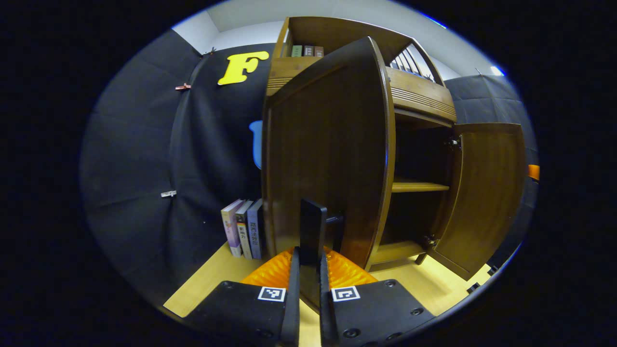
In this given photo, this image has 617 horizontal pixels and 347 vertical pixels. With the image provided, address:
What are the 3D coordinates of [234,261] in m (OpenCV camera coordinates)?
(-0.290, 0.383, 0.474)

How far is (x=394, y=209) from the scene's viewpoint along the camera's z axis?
68.8 centimetres

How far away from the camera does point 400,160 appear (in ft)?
2.126

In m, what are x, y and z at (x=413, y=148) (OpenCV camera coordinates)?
(0.462, -0.139, 0.545)

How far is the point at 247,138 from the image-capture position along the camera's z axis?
743mm

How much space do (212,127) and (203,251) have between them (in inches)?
35.79

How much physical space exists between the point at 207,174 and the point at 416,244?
107.9cm

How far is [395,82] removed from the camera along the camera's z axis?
0.285m

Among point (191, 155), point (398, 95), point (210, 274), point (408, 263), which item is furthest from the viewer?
point (191, 155)

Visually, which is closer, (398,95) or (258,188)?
(398,95)

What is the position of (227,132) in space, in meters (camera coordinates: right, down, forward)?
(-0.426, -0.266, 0.721)

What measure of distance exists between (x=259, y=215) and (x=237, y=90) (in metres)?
0.766

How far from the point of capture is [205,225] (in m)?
0.776

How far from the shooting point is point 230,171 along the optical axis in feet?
2.490

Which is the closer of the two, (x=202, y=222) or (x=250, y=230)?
(x=250, y=230)

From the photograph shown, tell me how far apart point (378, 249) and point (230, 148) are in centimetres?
87.0

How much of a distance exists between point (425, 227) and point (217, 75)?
139.8 centimetres

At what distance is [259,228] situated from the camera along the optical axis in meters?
0.511

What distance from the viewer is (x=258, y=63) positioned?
67.8 cm

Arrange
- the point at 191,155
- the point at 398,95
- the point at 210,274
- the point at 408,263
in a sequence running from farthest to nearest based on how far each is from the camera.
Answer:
the point at 191,155 → the point at 408,263 → the point at 210,274 → the point at 398,95

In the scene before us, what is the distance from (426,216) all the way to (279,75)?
69.8 centimetres

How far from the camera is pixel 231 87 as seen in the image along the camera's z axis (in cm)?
67.7

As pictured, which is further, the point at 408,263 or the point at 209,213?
the point at 209,213
